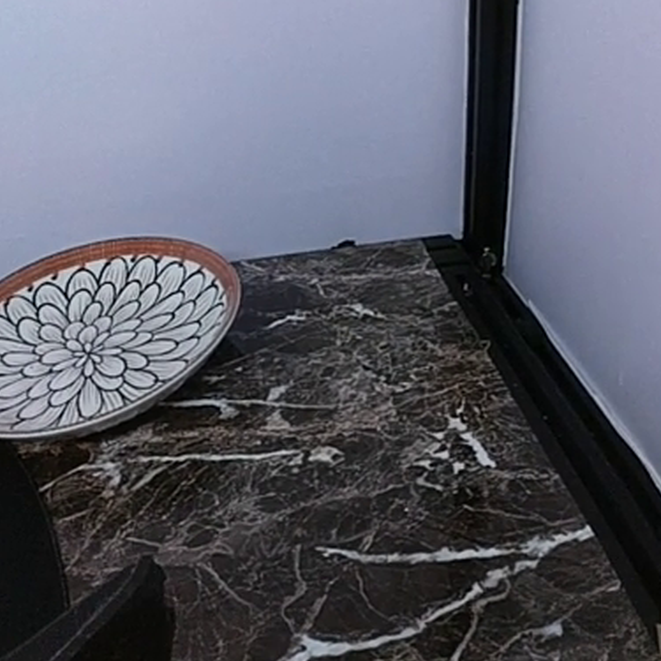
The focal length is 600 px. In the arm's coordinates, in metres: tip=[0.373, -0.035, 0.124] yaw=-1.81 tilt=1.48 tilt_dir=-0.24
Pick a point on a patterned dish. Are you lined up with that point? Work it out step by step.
Patterned dish: pixel (94, 332)
Spot straight below the gripper: below the image
Gap right in the image ~ -0.211 m
Gap up in the image ~ 0.239 m
Image right, in the arm's axes = (cos(yaw), sin(yaw)) = (cos(-1.81), sin(-1.81)) = (-0.237, -0.972)
Image up, in the arm's axes = (-sin(yaw), cos(yaw)) = (0.972, -0.237)
Move = gap right * image right + gap up * image up = -0.211 * (-0.237, -0.972) + 0.239 * (0.972, -0.237) = (0.282, 0.148) m
New position = tip + move = (0.373, -0.035) + (0.282, 0.148) = (0.655, 0.113) m
Length of the move = sqrt(0.282**2 + 0.148**2) = 0.318 m
Lined up (within 0.02 m)? 0.318 >= 0.02, so no
